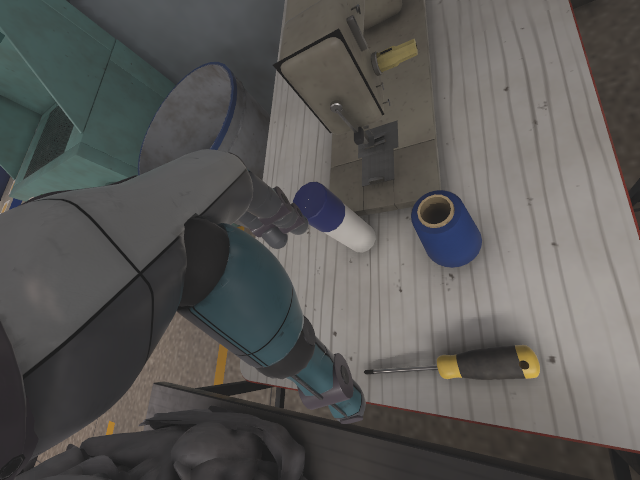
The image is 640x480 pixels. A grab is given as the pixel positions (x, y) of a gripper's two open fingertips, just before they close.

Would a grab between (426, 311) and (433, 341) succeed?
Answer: No

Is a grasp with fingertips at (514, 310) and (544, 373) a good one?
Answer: No

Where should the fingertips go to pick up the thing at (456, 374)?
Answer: [[455, 345], [465, 386]]

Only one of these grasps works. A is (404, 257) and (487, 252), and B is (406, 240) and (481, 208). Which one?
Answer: B

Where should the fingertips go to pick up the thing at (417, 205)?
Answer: [[410, 239], [477, 209]]

